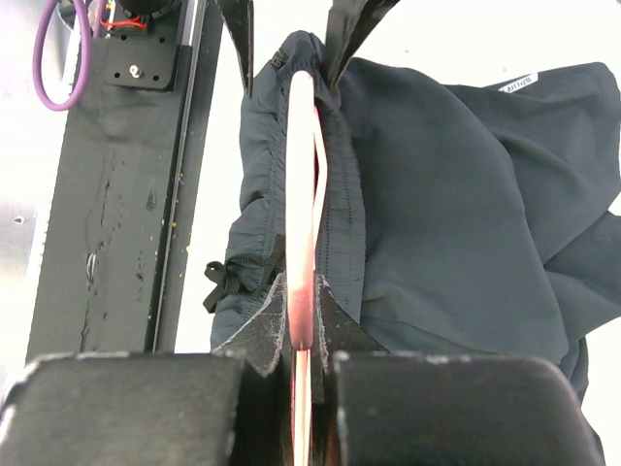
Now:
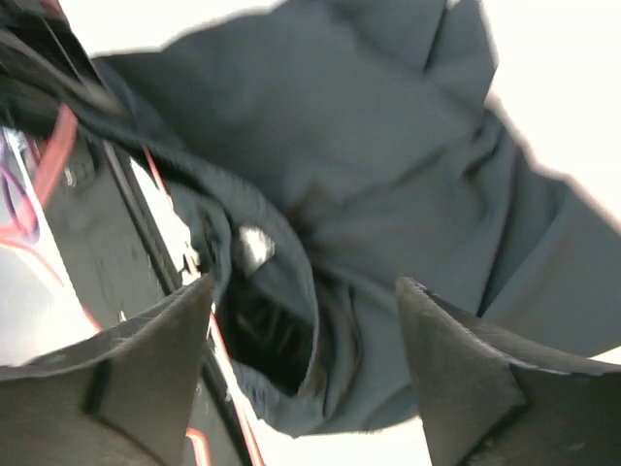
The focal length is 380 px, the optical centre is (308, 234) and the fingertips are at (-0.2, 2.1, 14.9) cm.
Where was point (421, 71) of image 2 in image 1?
[544, 261]
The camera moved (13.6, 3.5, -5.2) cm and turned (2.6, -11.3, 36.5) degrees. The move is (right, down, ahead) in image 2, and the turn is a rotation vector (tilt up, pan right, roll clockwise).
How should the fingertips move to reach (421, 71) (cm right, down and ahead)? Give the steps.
In image 1: (544, 261)
Lens distortion: small
Corrected for the turn = (544, 261) rotated by (-2.6, 11.3, -36.5) degrees = (626, 89)
Parallax in x = 626 - 421 = 205 px
Pixels from centre = 626 - 308 = 318 px
Depth = (focal length * move right - pixels from centre * move ahead) / parallax = (380 * 13.6 - 318 * (-5.2)) / 205 = (5168 - (-1653.6)) / 205 = 6821.6 / 205 = 33.3 cm
Right of the camera ~ 10.0 cm
Down from the camera ~ -14.4 cm
Offset = (right, down, depth) - fingertips = (10.0, -14.4, 33.3) - (-0.2, 2.1, 14.9) = (10.2, -16.5, 18.4) cm
Between the fingers? no
